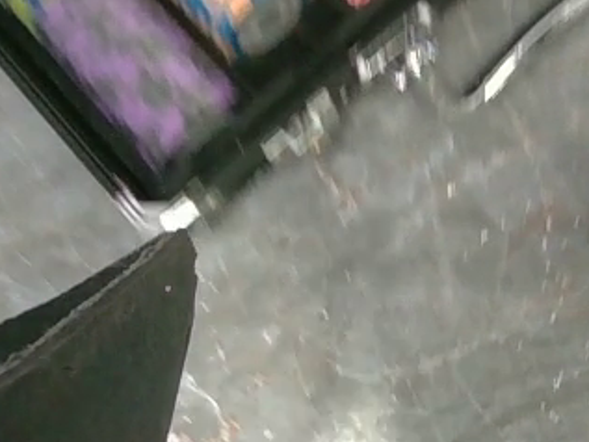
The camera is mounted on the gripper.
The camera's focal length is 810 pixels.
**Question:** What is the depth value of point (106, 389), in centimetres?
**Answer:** Approximately 11.4 centimetres.

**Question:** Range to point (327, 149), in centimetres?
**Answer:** Approximately 29.7 centimetres.

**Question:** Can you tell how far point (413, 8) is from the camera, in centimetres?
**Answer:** Approximately 26.1 centimetres.

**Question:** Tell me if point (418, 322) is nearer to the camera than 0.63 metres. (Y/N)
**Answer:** Y.

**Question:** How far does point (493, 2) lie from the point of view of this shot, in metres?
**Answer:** Approximately 0.293 metres.

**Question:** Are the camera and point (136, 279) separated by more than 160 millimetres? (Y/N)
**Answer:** N.

